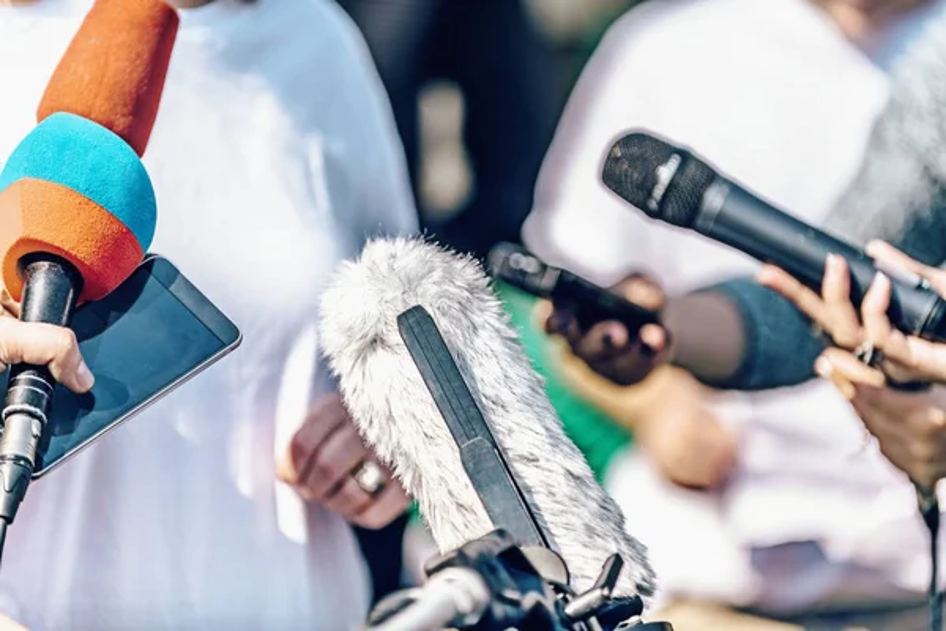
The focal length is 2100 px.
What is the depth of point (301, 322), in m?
1.480
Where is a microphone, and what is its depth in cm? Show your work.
Pixel: (494, 396)
Endpoints: (346, 264), (642, 598)
Span in the image = √((642 − 346)² + (598 − 264)²) = 446 px
Physical span ≈ 24.5 cm
Distance from the camera = focal length × physical span ÷ span in the image = 2100 × 24.5 ÷ 446 = 115.4 cm
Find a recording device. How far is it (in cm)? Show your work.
Pixel: (133, 357)
Endpoints: (35, 477), (196, 287)
Span in the image = √((196 − 35)² + (477 − 287)²) = 249 px
Physical span ≈ 14.7 cm
Distance from the camera = focal length × physical span ÷ span in the image = 2100 × 14.7 ÷ 249 = 124.0 cm
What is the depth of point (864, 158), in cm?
161.9
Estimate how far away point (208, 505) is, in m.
1.461
